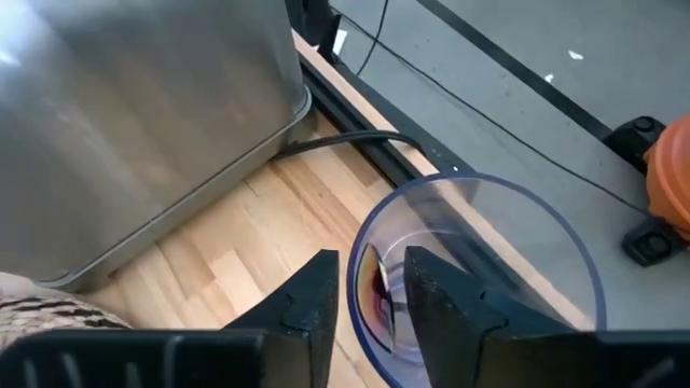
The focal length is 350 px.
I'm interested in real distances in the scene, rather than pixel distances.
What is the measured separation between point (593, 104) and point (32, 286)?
164.0 centimetres

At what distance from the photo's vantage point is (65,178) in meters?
0.189

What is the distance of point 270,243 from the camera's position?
11.11 inches

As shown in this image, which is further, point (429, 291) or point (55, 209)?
point (55, 209)

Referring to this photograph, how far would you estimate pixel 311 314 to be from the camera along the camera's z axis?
0.211 ft

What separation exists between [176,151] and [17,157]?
3.05 inches

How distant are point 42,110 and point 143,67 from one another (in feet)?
0.160

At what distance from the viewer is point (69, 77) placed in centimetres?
15.9

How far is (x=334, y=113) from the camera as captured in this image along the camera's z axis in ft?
1.010

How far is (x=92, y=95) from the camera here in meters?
0.170

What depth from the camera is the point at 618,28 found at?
4.803 ft

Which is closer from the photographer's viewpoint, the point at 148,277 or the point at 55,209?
the point at 55,209

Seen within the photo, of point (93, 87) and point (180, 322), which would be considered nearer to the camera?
point (93, 87)

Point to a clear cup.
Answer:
(473, 268)

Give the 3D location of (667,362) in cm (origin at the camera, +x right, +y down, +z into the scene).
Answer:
(3.2, 1.6, 3.4)

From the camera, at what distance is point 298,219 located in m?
0.289

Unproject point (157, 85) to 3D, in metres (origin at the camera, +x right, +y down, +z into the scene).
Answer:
(-0.101, -0.060, 0.189)

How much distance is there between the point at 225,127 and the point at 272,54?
0.059 metres
